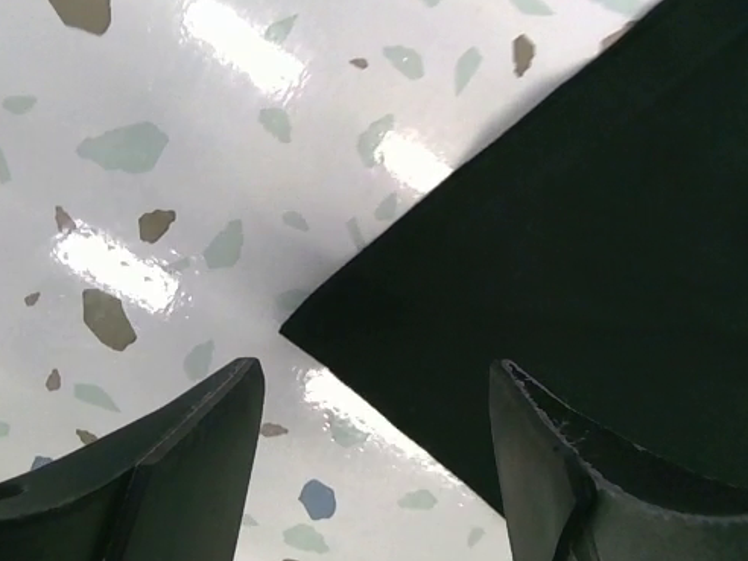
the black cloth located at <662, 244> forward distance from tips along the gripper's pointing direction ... 65 millimetres.
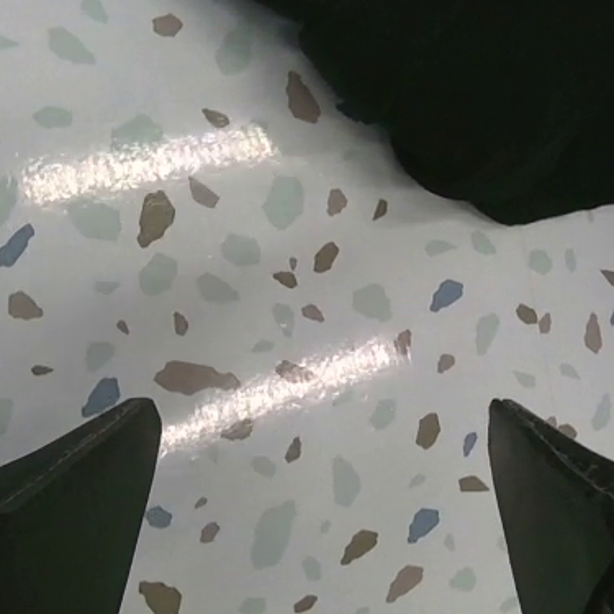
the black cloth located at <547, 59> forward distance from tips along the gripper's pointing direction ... 145 millimetres.
